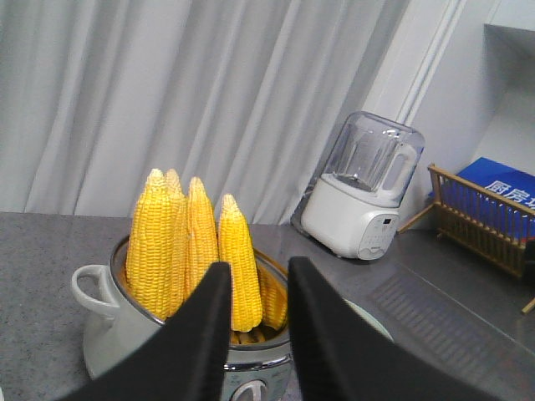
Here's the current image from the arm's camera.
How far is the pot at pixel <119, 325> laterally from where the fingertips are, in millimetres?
Left by 127 millimetres.
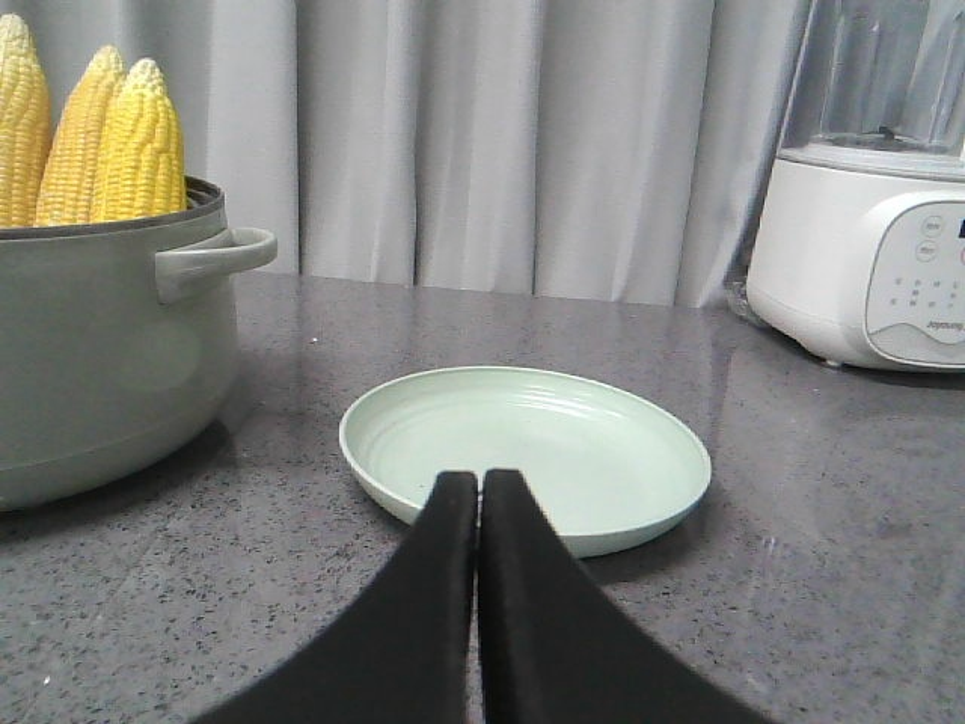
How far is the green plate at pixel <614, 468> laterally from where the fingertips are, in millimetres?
Right by 78 millimetres.
